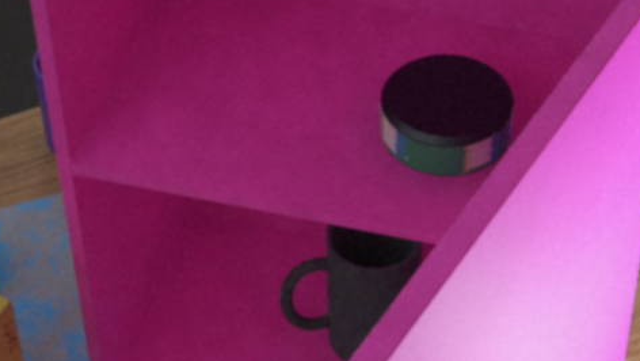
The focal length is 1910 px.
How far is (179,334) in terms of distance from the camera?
4.753ft

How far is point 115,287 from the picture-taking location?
136.8 centimetres

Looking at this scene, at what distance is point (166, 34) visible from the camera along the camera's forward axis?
130.8 centimetres

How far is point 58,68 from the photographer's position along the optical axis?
1.169 meters

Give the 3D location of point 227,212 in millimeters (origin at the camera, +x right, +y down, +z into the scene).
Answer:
(-74, 25, 1525)

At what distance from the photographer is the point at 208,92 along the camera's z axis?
49.87 inches

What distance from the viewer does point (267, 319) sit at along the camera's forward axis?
145.7 cm

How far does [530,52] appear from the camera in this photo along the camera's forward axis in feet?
4.233

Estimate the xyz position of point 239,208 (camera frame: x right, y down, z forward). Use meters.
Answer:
(-0.064, 0.022, 1.517)

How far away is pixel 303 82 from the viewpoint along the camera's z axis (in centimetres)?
127.3
